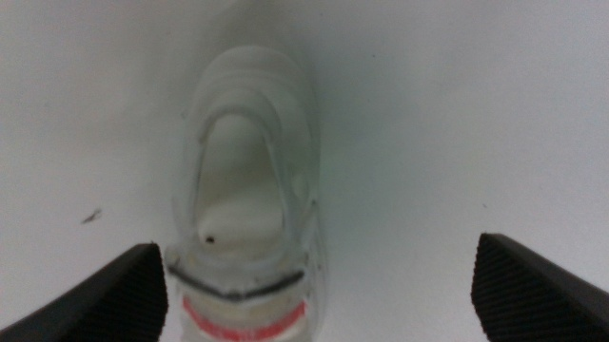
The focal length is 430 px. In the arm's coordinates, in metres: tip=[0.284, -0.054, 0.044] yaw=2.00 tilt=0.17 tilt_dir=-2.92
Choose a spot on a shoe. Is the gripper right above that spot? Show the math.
Shoe: at (245, 260)
Spot straight below the gripper: (315, 234)
Offset right in the image ≈ -0.023 m
Offset up in the image ≈ 0.002 m
Image right, in the arm's axes = (cos(yaw), sin(yaw)) = (cos(2.00), sin(2.00)) = (-0.416, 0.909)
Image up, in the arm's axes = (-sin(yaw), cos(yaw)) = (-0.909, -0.416)
Move = offset right × image right + offset up × image up = -0.023 × (-0.416, 0.909) + 0.002 × (-0.909, -0.416) = (0.008, -0.022) m
Goal = tip + move = (0.284, -0.054) + (0.008, -0.022) = (0.292, -0.076) m
Distance to move = √(0.008² + (-0.022)²) = 0.023 m
Lined up (within 0.02 m)? 0.023 ≥ 0.02, so no
